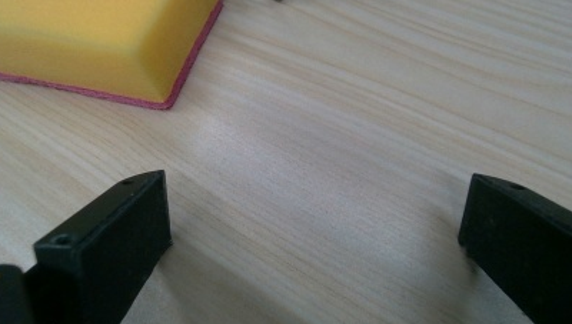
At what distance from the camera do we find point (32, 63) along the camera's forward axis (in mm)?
113

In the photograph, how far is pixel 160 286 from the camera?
9.2 centimetres

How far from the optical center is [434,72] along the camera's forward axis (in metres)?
0.131

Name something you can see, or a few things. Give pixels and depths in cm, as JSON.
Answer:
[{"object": "sponge", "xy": [93, 37], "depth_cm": 10.0}]

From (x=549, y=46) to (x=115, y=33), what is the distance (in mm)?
178

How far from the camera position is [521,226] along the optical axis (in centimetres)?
6.6

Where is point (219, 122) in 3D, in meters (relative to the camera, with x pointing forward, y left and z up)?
(0.118, 0.025, 0.015)

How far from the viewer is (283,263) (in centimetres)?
9.6

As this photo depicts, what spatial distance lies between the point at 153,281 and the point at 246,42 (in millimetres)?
103

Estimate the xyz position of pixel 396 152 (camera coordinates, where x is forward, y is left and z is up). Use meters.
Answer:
(0.114, -0.040, 0.004)

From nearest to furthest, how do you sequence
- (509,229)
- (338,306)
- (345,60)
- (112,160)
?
1. (509,229)
2. (338,306)
3. (112,160)
4. (345,60)

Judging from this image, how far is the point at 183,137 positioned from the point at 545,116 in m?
0.141

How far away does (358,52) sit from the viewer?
136 mm

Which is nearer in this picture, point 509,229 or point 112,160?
point 509,229

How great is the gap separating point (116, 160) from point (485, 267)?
11.9 centimetres

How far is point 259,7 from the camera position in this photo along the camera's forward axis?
0.148m

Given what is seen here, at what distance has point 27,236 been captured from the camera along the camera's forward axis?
9.8cm

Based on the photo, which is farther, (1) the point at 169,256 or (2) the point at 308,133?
(2) the point at 308,133
